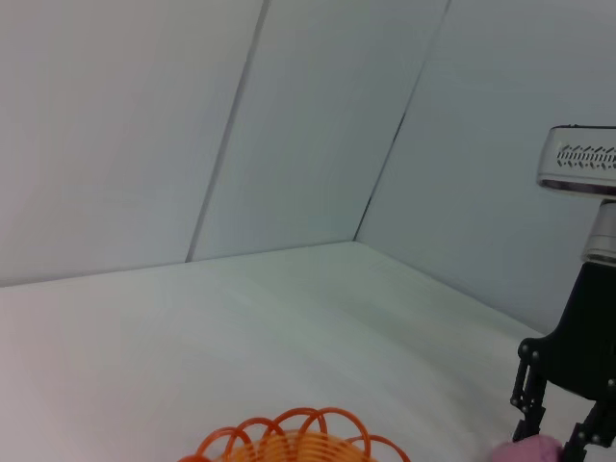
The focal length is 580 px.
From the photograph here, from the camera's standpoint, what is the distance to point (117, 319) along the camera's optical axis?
0.475m

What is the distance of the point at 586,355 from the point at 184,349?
28.7 cm

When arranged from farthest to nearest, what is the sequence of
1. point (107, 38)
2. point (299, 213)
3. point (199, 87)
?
1. point (299, 213)
2. point (199, 87)
3. point (107, 38)

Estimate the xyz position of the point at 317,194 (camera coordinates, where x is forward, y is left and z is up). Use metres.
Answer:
(0.792, -0.021, 0.053)

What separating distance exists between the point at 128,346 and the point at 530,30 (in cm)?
67.9

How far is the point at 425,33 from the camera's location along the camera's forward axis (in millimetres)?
847

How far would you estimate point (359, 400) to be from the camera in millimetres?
481

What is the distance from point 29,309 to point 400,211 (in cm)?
60.7

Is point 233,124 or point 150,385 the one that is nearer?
point 150,385

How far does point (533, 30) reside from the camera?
2.642ft

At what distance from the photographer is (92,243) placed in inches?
20.20

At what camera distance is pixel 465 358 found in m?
0.638

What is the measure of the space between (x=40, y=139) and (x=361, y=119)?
1.531ft

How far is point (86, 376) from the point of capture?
0.392 m

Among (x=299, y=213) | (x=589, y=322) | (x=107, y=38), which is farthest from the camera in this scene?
(x=299, y=213)

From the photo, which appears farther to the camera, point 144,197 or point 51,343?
point 144,197

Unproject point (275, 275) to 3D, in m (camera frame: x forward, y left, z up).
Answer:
(0.682, 0.030, -0.049)

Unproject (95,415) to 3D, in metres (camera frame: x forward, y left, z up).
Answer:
(0.360, 0.125, -0.111)

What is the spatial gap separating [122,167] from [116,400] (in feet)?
0.679

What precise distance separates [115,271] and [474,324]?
17.94 inches

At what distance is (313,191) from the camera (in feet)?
2.555

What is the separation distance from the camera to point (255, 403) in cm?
42.7

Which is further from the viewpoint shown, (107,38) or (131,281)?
(131,281)
